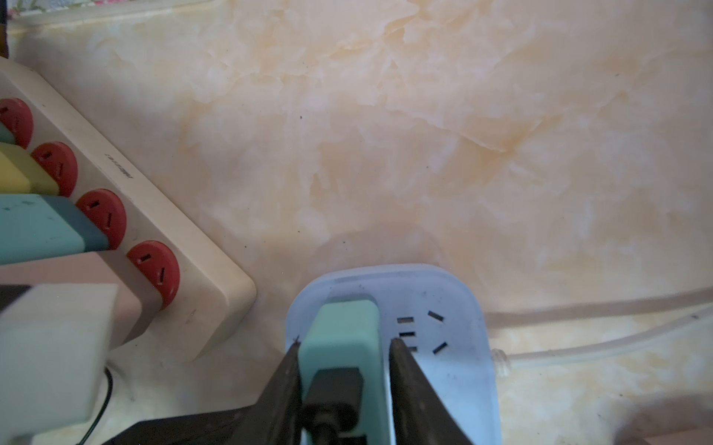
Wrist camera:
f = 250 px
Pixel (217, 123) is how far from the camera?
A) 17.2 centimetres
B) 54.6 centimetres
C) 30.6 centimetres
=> A
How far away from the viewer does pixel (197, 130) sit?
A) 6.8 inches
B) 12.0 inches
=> A
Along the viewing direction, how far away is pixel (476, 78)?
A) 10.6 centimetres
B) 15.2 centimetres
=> B
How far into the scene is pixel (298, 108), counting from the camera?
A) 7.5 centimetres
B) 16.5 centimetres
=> B
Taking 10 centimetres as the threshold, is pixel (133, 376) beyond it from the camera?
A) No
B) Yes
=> B
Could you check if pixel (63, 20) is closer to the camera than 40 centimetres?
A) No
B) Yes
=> B
